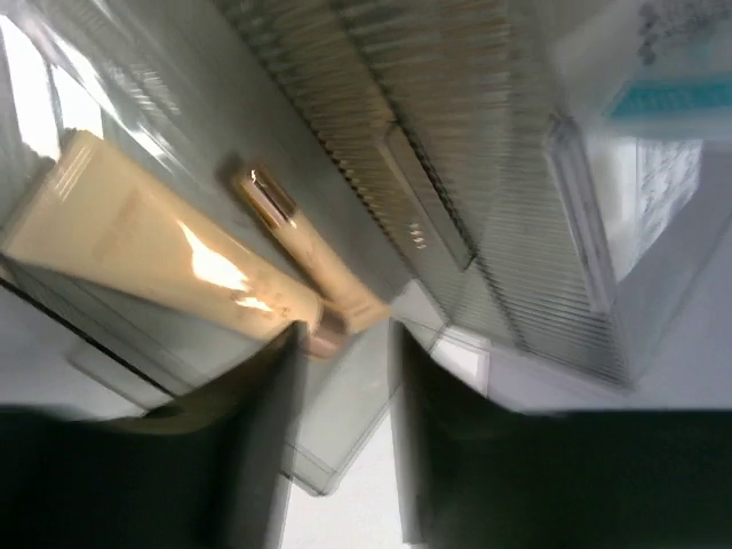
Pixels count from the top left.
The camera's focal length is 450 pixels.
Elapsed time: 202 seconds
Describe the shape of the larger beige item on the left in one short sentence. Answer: It is a long tube, wide and flat at one end and narrowing toward its cap.
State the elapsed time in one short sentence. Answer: The elapsed time is 202 seconds.
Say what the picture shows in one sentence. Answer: A dark gripper reaches toward a large beige tube and a slimmer one with a shiny cap, lying in a clear plastic container beside ribbed translucent plastic.
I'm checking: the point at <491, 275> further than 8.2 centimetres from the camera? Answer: yes
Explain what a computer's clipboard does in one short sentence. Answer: It temporarily holds copied or cut data so that it can be pasted elsewhere.
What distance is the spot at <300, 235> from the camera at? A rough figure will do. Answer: 22 centimetres
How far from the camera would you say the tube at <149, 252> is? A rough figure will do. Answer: 17 centimetres
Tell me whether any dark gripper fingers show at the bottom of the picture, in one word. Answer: Yes
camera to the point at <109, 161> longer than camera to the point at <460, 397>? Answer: yes
